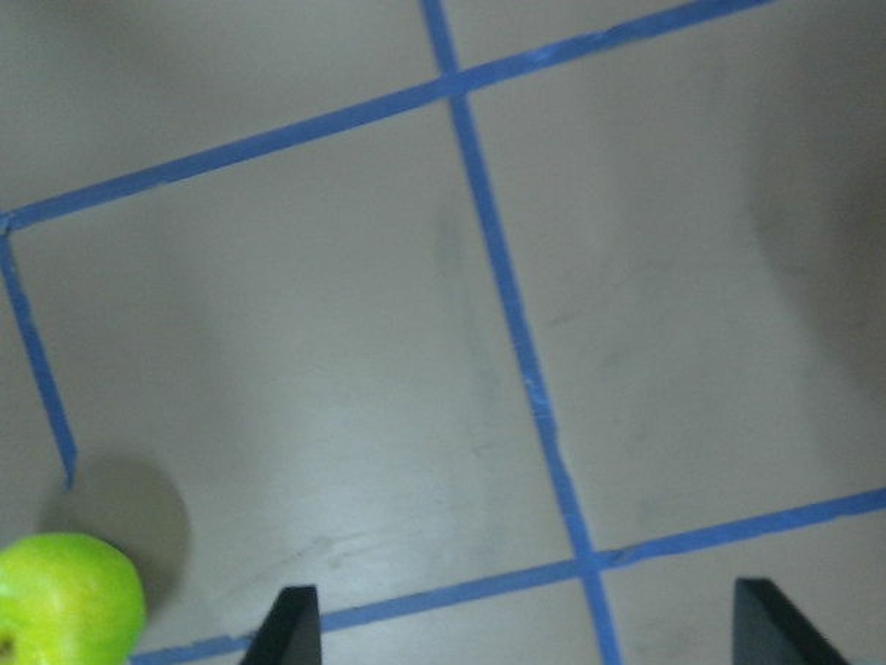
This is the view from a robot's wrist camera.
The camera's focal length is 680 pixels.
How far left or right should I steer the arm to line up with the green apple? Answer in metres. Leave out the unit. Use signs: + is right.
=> -0.189
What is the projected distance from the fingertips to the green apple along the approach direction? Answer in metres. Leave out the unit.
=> 0.134
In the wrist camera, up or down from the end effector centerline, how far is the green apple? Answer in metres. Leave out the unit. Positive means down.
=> 0.073
